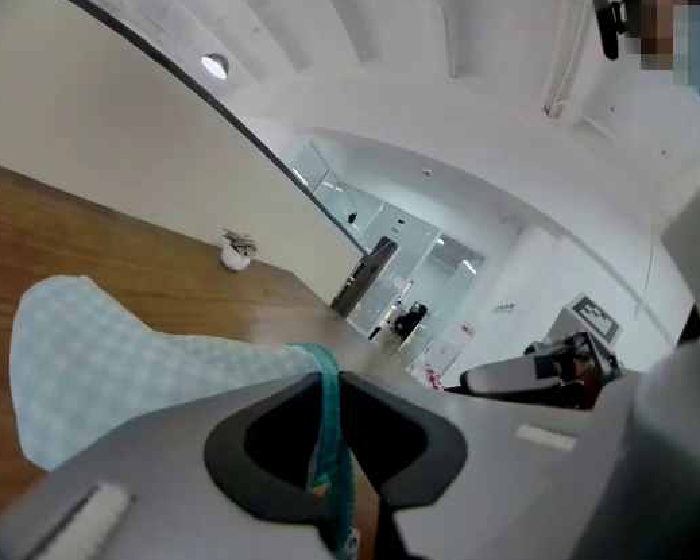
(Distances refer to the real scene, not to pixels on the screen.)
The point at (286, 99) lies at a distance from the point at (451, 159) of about 9.7 feet.
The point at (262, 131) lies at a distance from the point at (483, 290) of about 14.9 feet.
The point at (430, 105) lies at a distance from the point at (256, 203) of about 8.1 feet.
